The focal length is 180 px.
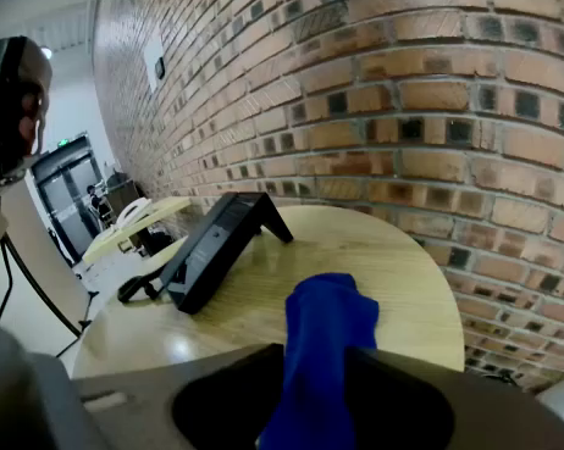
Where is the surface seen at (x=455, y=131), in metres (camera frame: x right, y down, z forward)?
(0.271, -0.168, 0.211)

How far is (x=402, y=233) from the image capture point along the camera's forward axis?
0.882 ft

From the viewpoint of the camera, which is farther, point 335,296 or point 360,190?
point 360,190

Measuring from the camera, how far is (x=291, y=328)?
0.456 feet

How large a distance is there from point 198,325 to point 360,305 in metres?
0.19

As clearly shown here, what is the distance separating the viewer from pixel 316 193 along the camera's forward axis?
473 millimetres

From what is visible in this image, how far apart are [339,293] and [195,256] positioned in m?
0.20

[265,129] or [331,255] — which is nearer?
[331,255]

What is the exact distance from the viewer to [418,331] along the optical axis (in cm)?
12.2

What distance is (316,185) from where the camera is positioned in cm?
46.3

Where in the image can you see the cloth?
(320, 370)

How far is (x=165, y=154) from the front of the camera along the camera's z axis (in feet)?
3.69

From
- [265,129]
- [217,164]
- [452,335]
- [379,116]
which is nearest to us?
[452,335]

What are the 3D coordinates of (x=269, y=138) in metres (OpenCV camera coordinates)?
(-0.039, -0.238, 0.499)

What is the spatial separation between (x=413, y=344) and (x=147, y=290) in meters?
0.39

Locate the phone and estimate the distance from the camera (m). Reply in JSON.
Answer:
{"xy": [211, 249], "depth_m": 0.243}

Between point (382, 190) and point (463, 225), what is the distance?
176 mm

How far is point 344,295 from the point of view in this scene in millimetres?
141

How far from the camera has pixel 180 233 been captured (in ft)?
5.89
